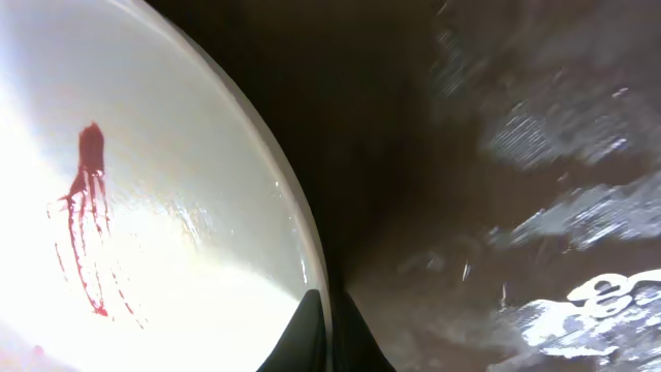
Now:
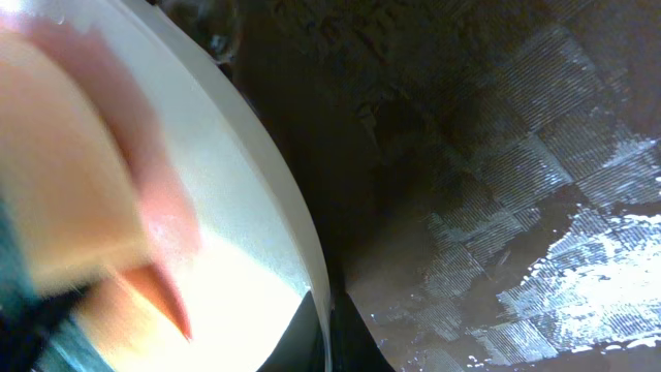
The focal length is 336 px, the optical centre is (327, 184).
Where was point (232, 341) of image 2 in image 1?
out of view
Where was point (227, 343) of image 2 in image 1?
out of view
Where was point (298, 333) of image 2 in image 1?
on the gripper
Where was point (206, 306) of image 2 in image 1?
out of view
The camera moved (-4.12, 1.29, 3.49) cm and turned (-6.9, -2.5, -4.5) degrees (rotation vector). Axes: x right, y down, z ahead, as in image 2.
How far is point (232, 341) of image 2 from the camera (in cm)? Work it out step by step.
Match in image 1: out of view, so can't triangulate
Depth ≈ 12.1 cm
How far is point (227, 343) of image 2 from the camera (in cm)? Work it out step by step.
Match in image 1: out of view, so can't triangulate
Depth ≈ 12.3 cm
